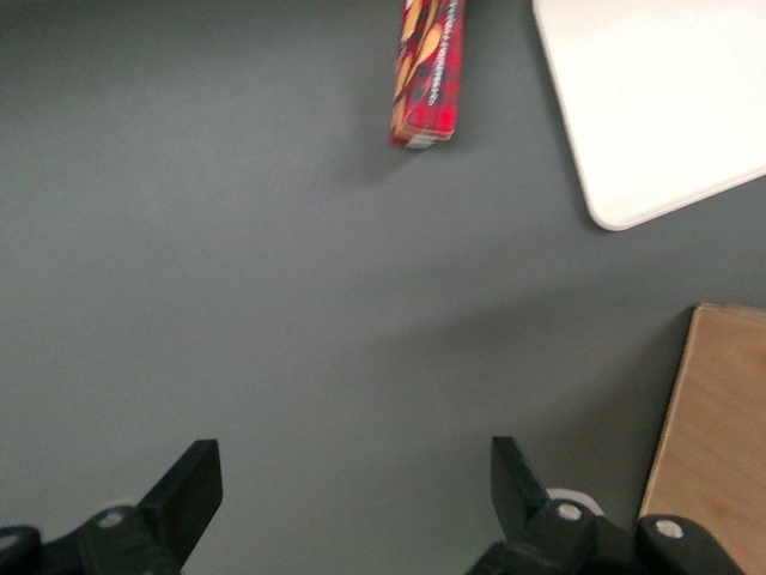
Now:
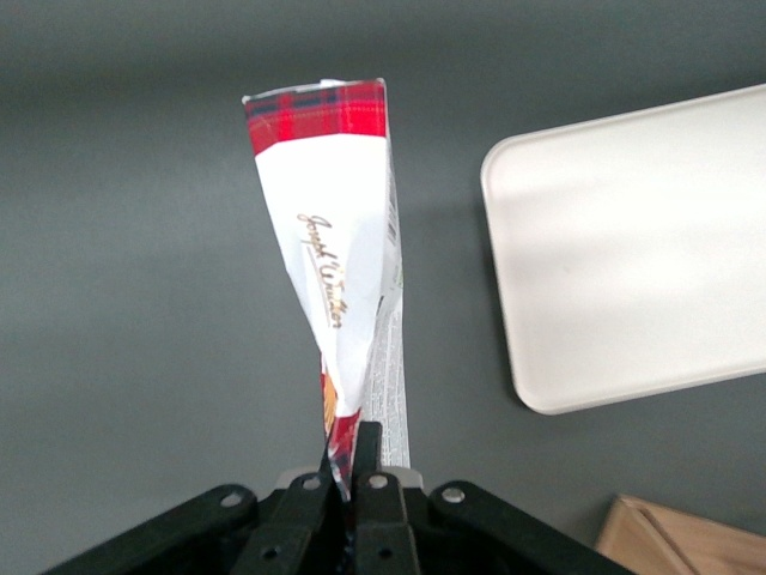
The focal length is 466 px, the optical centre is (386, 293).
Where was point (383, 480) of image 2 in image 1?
on the gripper
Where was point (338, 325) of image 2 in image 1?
moved
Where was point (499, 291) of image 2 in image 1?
[563, 119]
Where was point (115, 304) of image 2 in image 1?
[201, 191]
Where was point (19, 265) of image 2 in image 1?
[104, 166]
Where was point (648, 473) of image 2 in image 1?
[720, 276]
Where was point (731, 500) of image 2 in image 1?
out of view
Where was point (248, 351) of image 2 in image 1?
[336, 217]
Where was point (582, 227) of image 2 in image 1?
[632, 42]
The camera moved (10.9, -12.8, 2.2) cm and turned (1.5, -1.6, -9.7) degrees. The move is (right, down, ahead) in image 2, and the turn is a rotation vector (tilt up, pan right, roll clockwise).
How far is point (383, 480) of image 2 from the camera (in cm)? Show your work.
Same point in image 1: it moves with the camera, so can't triangulate
Depth by eye ≈ 11.6 cm
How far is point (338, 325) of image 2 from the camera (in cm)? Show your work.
Same point in image 1: it moved, so can't triangulate
Depth by eye ≈ 12.8 cm
